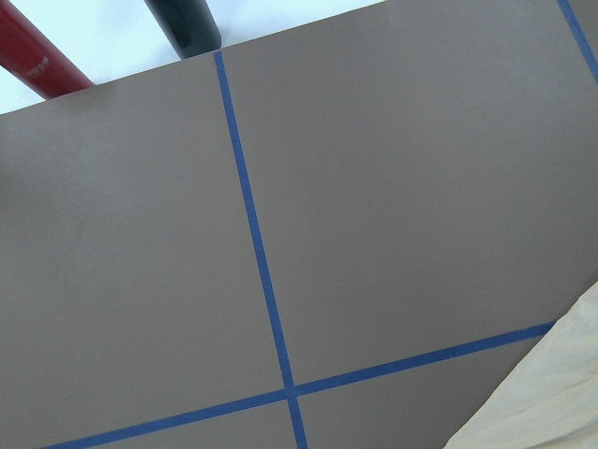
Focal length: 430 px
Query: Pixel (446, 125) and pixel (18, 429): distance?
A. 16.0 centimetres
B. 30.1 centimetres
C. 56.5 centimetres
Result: C. 56.5 centimetres
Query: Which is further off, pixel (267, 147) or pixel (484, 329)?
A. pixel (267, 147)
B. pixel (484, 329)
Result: A. pixel (267, 147)
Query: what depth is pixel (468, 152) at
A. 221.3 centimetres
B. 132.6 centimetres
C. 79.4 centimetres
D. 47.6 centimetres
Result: D. 47.6 centimetres
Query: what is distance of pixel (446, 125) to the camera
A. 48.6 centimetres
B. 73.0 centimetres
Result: A. 48.6 centimetres
